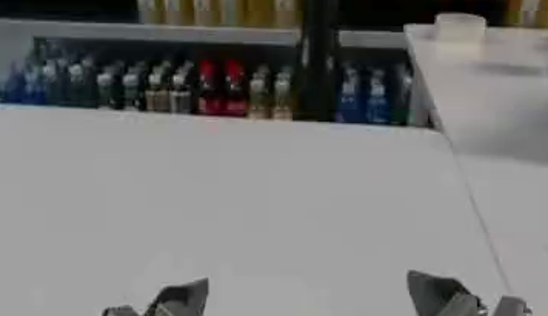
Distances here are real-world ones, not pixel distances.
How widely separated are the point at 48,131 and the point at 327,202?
34.9cm

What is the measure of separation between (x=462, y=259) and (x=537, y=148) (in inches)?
10.28

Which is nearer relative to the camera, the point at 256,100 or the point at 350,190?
the point at 350,190

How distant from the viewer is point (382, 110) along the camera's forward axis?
1.388 meters

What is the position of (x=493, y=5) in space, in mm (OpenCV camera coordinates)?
(563, -390, 1294)

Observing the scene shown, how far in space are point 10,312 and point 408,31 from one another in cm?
96.0

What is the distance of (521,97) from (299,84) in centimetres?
71.5

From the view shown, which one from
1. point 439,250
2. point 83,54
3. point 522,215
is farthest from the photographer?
point 83,54

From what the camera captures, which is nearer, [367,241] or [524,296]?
[524,296]

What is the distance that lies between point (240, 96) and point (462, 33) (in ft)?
2.087

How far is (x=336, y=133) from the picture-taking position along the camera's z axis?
2.003 ft

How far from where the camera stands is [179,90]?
1.436 metres

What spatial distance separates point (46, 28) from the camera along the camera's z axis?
4.540ft

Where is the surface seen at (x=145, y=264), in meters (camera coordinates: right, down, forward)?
(-0.098, 0.081, 0.392)

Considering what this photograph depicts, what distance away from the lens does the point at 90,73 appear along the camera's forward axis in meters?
1.486

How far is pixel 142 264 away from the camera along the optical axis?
0.392 metres

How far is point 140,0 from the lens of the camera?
1359mm

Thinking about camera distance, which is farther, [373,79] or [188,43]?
[188,43]

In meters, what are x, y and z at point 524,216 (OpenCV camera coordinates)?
(0.229, 0.053, 0.453)

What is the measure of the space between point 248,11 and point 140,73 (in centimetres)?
38.5

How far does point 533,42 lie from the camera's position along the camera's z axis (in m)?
1.023

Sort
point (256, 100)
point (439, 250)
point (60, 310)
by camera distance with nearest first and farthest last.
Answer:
point (60, 310) < point (439, 250) < point (256, 100)

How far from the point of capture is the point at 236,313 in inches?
13.57
